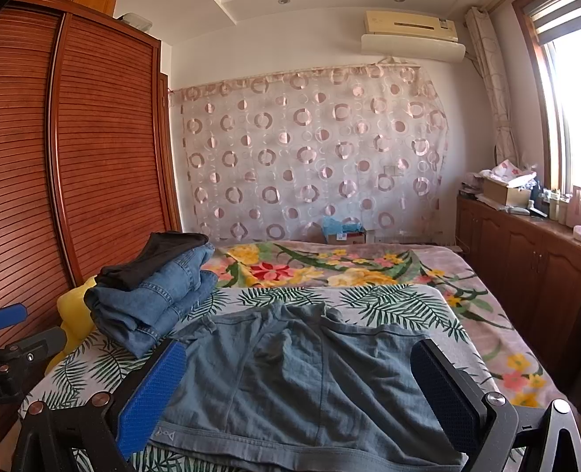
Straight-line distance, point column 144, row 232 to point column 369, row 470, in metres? Estimated: 1.379 m.
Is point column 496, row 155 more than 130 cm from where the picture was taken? Yes.
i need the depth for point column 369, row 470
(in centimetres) Close to 11.7 cm.
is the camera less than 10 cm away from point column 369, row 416 No.
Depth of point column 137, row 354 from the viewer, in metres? Looks like 0.266 m.
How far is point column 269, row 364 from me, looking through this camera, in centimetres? Around 24.0 cm.
